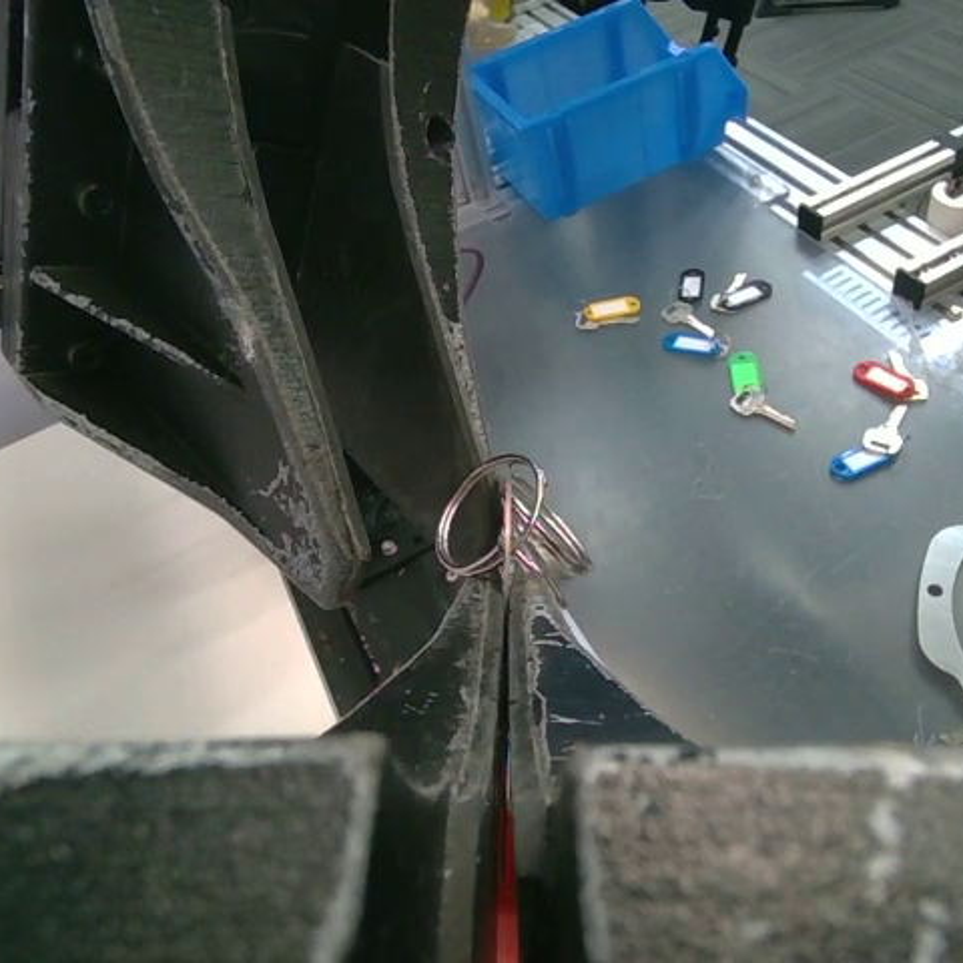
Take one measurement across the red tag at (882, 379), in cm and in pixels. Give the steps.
Physical size ≈ 4.7 cm
Edges: (855, 366), (913, 394)
Apparent size = √((913 − 855)² + (394 − 366)²) = 64 px
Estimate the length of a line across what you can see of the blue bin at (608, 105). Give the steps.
Physical size ≈ 23.4 cm
Edges: (490, 153), (719, 51)
Apparent size = √((719 − 490)² + (153 − 51)²) = 251 px
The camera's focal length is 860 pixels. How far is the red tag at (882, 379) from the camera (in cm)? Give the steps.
Distance from the camera = focal length × physical size ÷ apparent size = 860 × 4.7 ÷ 64 = 63.2 cm
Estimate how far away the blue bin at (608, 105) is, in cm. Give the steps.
Distance from the camera = focal length × physical size ÷ apparent size = 860 × 23.4 ÷ 251 = 80.2 cm
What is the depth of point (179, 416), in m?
0.155
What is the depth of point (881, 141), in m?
2.257
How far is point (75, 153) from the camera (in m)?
0.143
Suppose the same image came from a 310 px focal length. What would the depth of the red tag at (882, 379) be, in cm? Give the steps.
Distance from the camera = focal length × physical size ÷ apparent size = 310 × 4.7 ÷ 64 = 22.8 cm
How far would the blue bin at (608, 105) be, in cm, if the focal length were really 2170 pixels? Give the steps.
Distance from the camera = focal length × physical size ÷ apparent size = 2170 × 23.4 ÷ 251 = 202.3 cm
